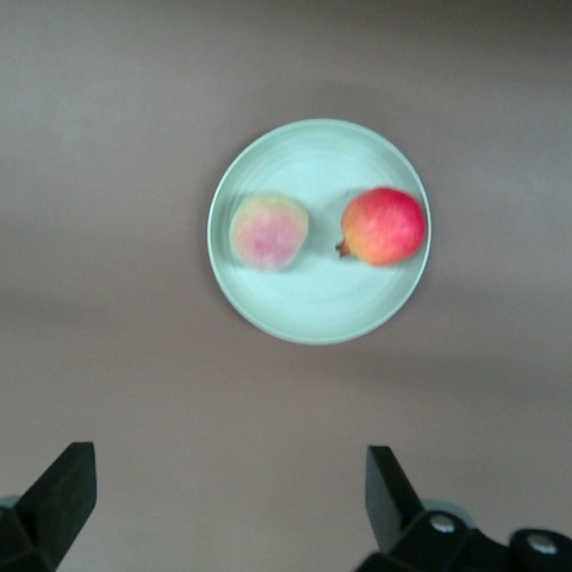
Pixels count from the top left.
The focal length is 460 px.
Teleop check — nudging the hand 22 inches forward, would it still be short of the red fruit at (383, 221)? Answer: No.
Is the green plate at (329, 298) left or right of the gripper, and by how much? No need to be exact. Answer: 3 inches to the right.
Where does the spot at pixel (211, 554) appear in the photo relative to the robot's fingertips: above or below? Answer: Below.
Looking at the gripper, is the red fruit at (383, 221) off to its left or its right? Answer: Right.
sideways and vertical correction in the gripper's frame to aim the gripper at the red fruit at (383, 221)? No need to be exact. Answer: 5 inches to the right, then 4 inches up.
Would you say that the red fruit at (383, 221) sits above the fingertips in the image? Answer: Yes.
